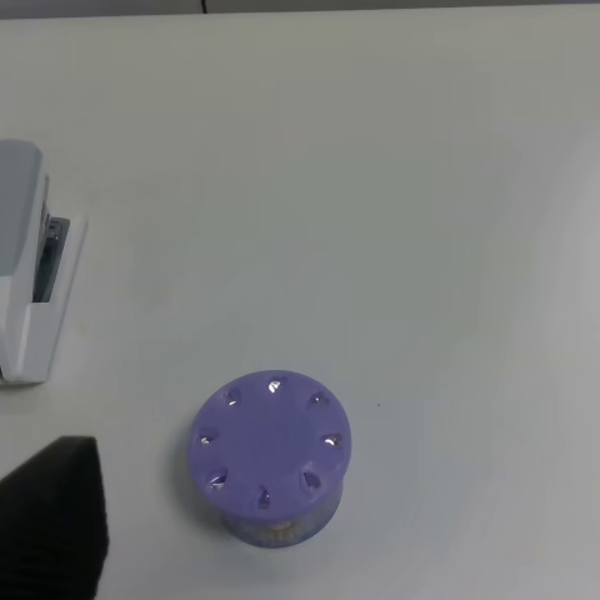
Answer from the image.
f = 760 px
fingertip-to-purple tub seen at (271, 455) distance: 234 mm
